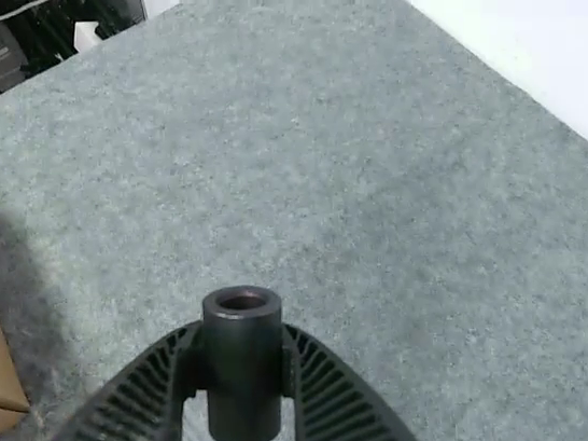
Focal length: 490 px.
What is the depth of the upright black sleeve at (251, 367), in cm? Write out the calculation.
Actual size: about 2.0 cm
Edge pixels: (205, 367), (281, 367)
Size in the image = 281 - 205 = 76 px
Depth = focal length * actual size / size in the image = 490 * 2.0 / 76 = 12.9 cm
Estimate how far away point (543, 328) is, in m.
0.358
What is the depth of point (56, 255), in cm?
38.9
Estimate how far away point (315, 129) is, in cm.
42.5
